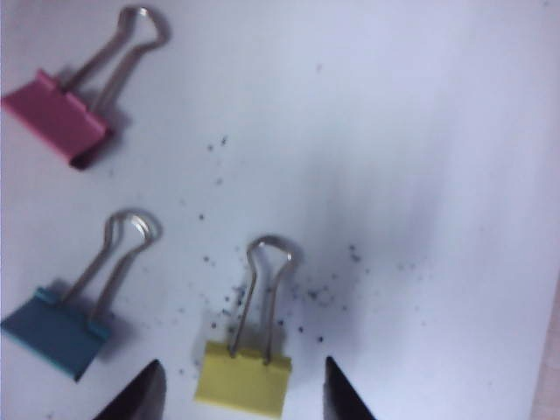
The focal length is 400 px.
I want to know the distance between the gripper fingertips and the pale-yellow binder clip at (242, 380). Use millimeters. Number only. 23
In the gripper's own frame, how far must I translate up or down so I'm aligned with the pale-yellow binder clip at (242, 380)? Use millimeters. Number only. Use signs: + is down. 20
